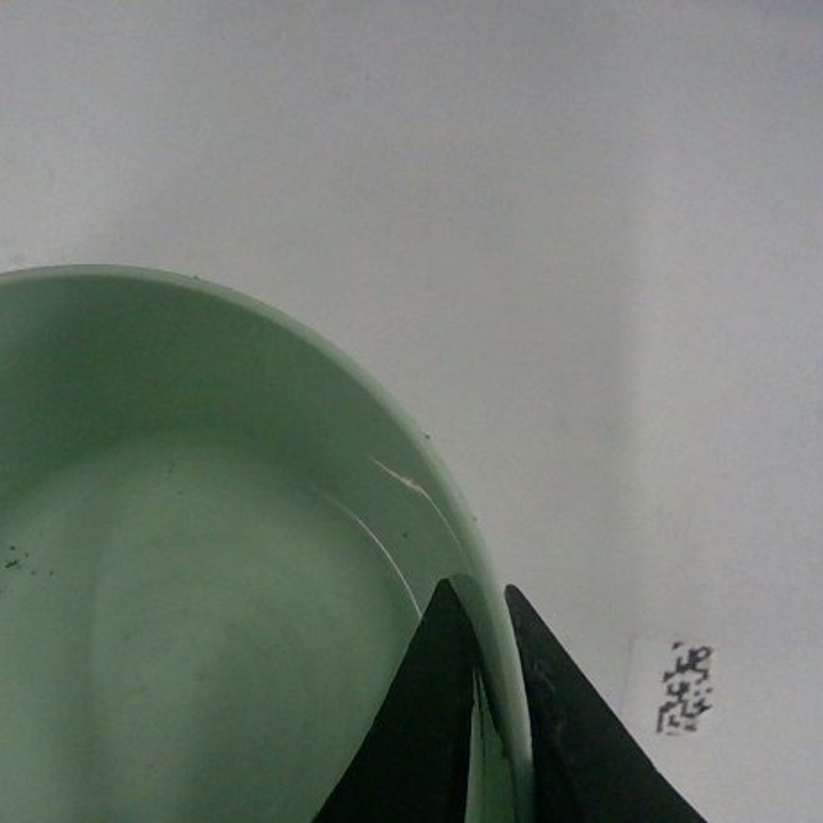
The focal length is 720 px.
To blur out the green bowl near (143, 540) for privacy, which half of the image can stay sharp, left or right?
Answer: right
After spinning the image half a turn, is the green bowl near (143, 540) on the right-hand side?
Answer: yes
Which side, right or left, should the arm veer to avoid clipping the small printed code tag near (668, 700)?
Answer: left
